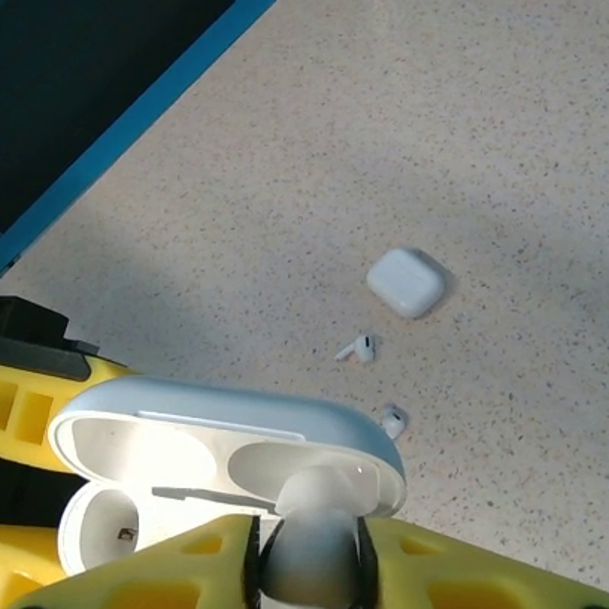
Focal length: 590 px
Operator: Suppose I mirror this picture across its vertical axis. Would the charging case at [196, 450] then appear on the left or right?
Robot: Right
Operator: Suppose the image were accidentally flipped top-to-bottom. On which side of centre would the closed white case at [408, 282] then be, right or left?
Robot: Right
